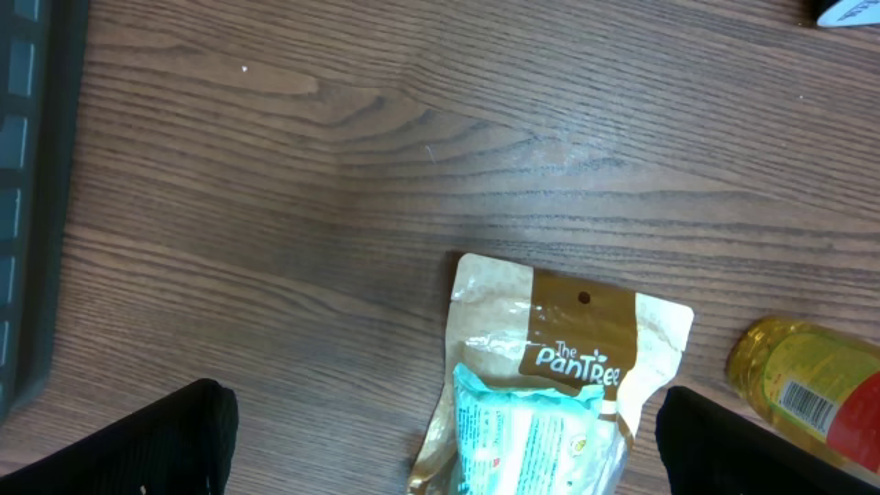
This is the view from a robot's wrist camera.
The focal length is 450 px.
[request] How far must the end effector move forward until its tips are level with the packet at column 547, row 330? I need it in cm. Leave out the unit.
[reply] 12.8
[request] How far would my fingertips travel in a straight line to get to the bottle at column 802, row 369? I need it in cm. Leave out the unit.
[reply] 23.6
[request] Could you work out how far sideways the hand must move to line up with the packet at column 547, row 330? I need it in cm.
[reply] right 5.8
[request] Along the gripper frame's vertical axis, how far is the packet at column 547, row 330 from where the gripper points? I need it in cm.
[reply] down 7.5
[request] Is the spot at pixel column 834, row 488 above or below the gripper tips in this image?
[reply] below
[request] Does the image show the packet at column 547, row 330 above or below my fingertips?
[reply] above
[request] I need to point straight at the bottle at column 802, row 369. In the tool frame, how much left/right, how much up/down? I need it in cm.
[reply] right 19.0, down 8.7
